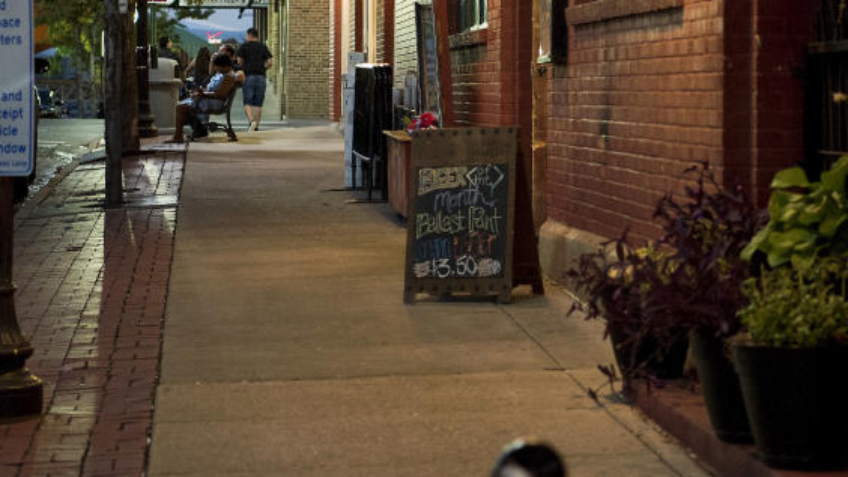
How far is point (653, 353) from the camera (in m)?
6.590
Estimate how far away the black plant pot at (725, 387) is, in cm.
573.0
